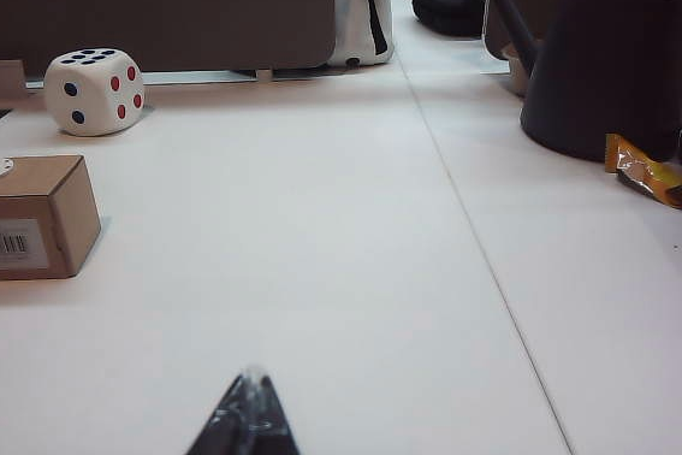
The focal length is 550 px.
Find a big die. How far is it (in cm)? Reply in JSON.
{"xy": [93, 87], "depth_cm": 59.1}
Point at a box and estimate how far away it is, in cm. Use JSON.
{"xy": [23, 225], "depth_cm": 37.1}
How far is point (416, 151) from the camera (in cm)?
55.3
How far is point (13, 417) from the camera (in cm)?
28.5
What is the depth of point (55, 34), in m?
0.740
